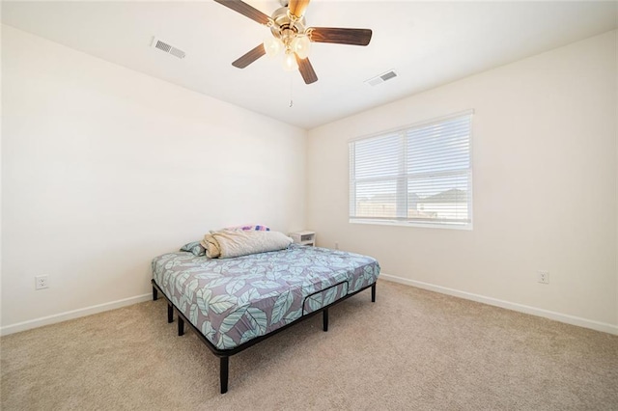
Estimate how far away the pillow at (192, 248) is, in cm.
258.3
